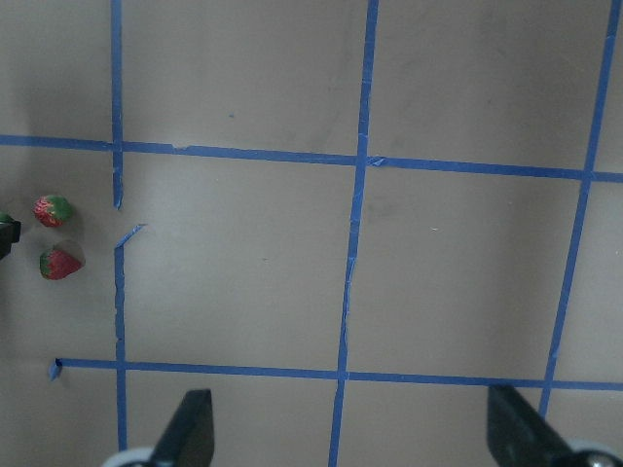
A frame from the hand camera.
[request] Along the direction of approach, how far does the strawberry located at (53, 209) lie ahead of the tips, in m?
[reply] 0.273 m
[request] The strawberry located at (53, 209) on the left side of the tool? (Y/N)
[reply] Y
